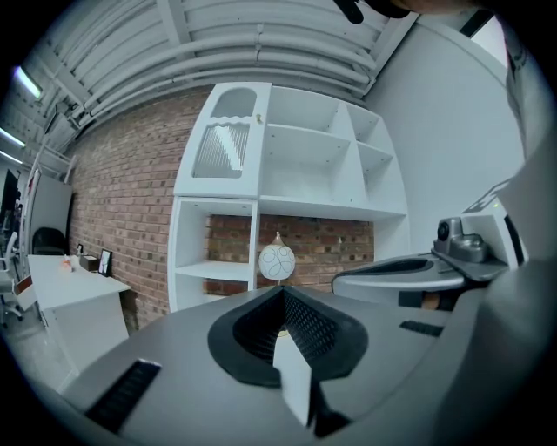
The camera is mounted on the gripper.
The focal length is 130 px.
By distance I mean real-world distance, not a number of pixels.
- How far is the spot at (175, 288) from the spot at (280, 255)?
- Around 37.9 centimetres.
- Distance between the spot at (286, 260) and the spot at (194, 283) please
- Around 41.1 centimetres.
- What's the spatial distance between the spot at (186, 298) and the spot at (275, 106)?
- Around 104.2 centimetres.
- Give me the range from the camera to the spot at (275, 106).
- Around 62.5 centimetres.
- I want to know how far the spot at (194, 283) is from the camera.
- Around 46.8 centimetres.
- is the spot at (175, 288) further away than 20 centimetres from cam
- Yes.
